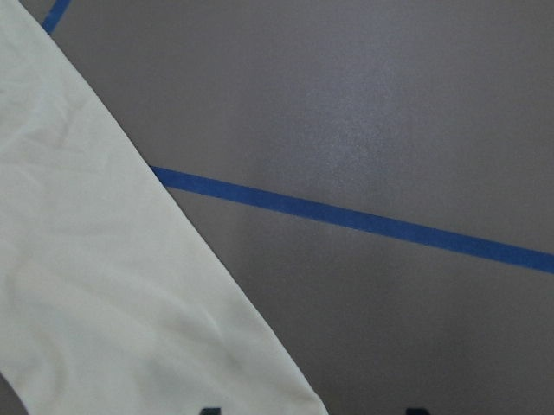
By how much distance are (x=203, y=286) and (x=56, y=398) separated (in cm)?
8.2

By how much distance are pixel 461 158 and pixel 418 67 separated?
6.4 centimetres

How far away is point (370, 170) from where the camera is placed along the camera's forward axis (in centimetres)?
22.1

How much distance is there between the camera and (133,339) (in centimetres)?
19.1

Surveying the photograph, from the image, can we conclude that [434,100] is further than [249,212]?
Yes

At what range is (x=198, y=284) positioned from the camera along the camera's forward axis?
19.9cm

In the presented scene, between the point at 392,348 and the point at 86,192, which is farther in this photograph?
the point at 86,192

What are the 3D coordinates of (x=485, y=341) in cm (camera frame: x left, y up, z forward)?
(-9.8, -6.4, 18.9)

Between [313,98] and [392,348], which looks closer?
[392,348]

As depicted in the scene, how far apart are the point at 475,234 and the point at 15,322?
0.771 feet

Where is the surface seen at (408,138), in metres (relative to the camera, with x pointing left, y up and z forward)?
(-0.074, 0.038, 0.227)

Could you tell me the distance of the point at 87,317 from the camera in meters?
0.195

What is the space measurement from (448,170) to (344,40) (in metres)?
0.105

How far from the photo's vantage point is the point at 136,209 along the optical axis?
0.214 meters

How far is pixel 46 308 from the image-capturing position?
0.197 meters

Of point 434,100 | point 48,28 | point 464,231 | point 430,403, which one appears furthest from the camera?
point 48,28

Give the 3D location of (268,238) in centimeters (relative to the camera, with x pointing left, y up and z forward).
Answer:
(0.5, -1.7, 20.8)

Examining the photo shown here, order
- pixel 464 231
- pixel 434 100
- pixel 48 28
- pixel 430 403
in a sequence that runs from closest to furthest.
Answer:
pixel 430 403, pixel 464 231, pixel 434 100, pixel 48 28

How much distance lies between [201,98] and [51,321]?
14.3 centimetres

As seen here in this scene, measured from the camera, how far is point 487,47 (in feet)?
0.818

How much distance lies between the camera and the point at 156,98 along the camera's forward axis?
0.239m

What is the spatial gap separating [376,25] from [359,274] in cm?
16.2

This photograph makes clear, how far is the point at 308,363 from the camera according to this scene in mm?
187
